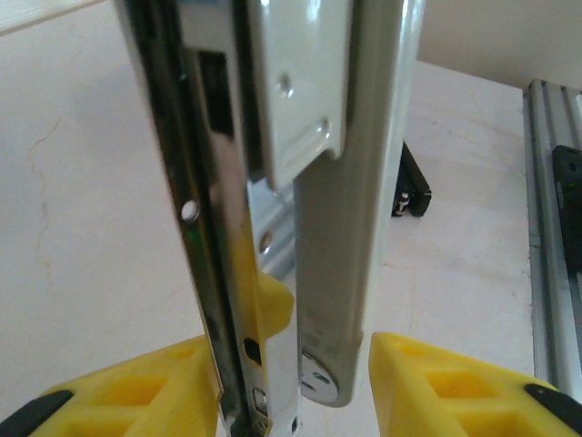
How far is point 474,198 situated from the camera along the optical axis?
0.361m

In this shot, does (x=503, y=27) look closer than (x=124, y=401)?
No

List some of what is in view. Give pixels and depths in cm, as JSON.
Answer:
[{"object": "rail", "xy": [546, 227], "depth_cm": 34.6}]

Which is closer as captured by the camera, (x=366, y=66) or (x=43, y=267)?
(x=366, y=66)

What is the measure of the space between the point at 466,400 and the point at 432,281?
0.243 meters

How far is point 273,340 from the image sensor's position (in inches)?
2.79

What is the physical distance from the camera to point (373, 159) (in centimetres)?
6.5

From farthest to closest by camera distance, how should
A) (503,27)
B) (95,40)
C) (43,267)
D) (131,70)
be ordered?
(503,27) → (95,40) → (131,70) → (43,267)

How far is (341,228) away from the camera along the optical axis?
2.96 inches

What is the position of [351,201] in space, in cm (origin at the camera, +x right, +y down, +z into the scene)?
(1.2, -0.3, 7.1)

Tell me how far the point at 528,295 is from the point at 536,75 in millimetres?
463

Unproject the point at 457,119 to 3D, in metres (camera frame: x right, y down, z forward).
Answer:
(0.216, -0.128, 0.462)

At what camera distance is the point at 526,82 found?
1.931 feet

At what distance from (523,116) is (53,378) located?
58.9 cm

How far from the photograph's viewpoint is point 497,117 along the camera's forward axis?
1.563ft

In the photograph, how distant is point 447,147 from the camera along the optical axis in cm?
41.7

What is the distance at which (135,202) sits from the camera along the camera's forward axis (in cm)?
31.2

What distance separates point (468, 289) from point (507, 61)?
1.577ft
